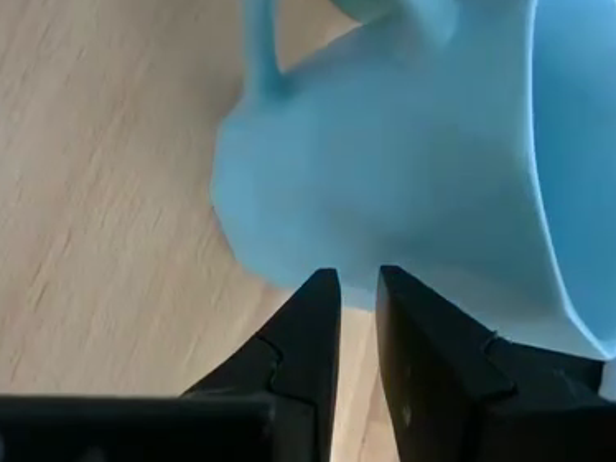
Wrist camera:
If something struck the light-blue mug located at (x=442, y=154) on its left as seen in the photo, would the light-blue mug move toward the edge or the middle of the frame? Answer: the edge
If the light-blue mug is the target, which direction of camera turn would worsen the aim, right or left? Answer: left
